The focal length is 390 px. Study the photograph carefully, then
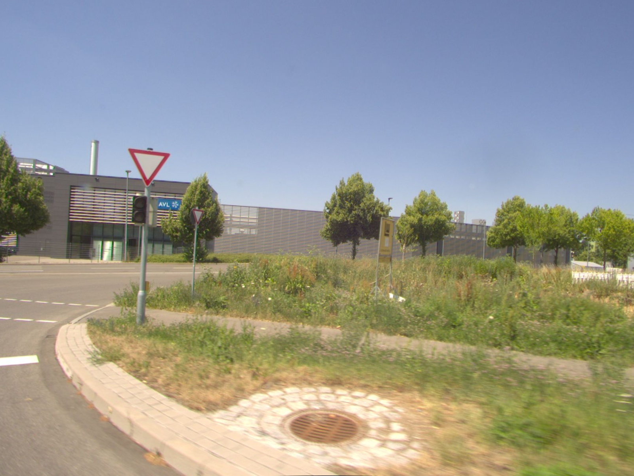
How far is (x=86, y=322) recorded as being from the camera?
29.1ft

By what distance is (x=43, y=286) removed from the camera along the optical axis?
59.2 ft

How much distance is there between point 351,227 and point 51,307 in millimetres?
35746

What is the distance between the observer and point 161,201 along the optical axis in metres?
57.7

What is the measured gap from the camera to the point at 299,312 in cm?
1116

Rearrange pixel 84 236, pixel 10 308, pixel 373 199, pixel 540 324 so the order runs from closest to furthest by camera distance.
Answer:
1. pixel 540 324
2. pixel 10 308
3. pixel 373 199
4. pixel 84 236

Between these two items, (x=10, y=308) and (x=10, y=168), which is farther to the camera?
(x=10, y=168)

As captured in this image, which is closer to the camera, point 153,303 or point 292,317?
point 292,317

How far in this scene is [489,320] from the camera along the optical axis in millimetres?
9673

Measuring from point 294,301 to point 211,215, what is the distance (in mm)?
28727

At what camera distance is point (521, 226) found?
49843 millimetres

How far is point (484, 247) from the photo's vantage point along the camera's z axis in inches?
2379

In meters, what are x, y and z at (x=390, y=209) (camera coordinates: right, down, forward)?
(8.68, -3.27, 45.84)

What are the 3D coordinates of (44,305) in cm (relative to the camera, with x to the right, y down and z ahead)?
(-846, 203, 1230)

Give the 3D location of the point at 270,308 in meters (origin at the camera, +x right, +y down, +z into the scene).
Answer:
(-1.42, 2.07, 11.93)

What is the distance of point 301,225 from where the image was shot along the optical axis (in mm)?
61035

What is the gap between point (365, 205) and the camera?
143 ft

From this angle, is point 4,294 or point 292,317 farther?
point 4,294

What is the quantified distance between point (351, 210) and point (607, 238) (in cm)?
3795

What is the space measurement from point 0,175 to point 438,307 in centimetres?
3677

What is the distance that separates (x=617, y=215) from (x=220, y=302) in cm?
6073

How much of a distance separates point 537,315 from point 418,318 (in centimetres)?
301

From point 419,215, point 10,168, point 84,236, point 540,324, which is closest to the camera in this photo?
point 540,324
